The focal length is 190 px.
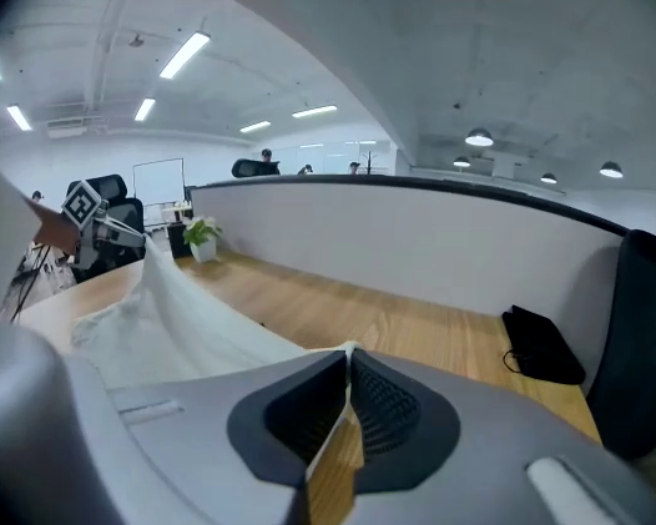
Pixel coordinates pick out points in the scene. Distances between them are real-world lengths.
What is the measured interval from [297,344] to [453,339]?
256mm

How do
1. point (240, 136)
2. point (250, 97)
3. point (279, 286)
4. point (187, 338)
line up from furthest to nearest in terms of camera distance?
point (240, 136) → point (250, 97) → point (279, 286) → point (187, 338)

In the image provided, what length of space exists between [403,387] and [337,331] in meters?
0.251

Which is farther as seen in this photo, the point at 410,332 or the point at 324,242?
the point at 324,242

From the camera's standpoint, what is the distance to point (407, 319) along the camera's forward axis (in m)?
0.324

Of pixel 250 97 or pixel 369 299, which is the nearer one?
pixel 369 299

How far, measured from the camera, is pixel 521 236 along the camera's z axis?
0.239 m

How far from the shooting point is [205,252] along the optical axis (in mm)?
555

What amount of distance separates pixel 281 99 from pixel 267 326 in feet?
19.676

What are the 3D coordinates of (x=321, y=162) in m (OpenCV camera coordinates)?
(-0.241, -2.850, 5.038)

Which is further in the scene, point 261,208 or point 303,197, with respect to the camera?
point 261,208

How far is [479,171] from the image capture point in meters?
4.443

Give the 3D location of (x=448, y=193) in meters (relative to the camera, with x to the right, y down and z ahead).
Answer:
(0.217, -0.126, 0.290)

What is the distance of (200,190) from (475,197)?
90.9 cm

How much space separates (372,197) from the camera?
0.366m

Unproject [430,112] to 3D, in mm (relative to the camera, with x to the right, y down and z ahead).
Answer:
(2322, -3548, 3307)

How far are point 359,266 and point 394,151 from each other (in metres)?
4.793

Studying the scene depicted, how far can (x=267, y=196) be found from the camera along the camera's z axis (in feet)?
1.657

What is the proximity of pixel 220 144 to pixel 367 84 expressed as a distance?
17.195 ft

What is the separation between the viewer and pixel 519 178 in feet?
12.024

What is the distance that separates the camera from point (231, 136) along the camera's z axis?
504.5 cm

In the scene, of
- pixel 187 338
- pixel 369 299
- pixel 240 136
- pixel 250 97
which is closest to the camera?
pixel 187 338

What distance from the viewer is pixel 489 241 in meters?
0.276
